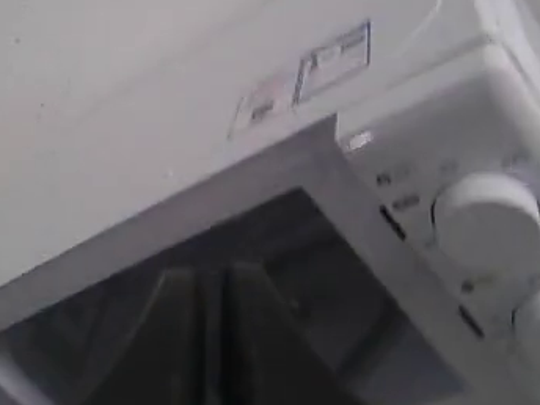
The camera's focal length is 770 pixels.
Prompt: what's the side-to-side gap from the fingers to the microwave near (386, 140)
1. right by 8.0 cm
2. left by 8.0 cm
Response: 1

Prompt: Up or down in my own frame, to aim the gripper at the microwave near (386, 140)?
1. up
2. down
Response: 2

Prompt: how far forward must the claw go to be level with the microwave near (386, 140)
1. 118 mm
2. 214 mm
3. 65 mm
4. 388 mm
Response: 2

